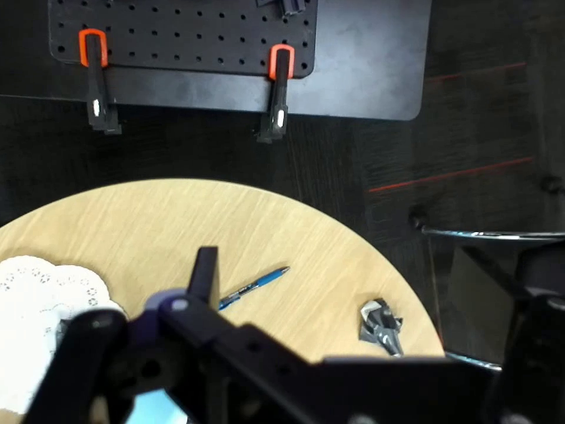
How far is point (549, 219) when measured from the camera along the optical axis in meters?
1.637

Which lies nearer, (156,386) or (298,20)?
(156,386)

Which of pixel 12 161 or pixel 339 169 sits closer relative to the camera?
pixel 12 161

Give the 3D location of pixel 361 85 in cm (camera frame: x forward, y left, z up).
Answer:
(54.1, -9.6, 15.6)

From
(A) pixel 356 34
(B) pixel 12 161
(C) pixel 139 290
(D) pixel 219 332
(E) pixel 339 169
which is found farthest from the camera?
(E) pixel 339 169

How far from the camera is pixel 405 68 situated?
1.802 ft

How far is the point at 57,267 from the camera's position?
56.9cm

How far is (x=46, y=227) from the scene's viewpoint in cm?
56.2

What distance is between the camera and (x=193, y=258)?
0.616 metres

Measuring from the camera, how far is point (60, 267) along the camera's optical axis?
0.569 m

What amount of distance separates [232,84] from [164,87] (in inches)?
3.13

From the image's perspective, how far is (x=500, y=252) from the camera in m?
1.633

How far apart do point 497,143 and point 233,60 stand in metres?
1.302

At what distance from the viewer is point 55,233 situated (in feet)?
1.857

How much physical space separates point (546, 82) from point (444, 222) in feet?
1.874

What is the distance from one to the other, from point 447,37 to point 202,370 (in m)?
1.544

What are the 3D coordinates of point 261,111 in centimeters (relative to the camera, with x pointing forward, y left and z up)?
(52.4, 2.7, 12.3)

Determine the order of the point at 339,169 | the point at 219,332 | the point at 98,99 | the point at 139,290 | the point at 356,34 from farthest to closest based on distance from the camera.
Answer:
the point at 339,169
the point at 139,290
the point at 356,34
the point at 98,99
the point at 219,332

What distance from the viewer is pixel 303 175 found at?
55.51 inches

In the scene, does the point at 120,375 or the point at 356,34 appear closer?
the point at 120,375

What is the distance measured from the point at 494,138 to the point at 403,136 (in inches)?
12.92

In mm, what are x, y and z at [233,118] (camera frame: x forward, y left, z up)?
(1318, 150, 286)

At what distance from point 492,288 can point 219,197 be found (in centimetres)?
50.0
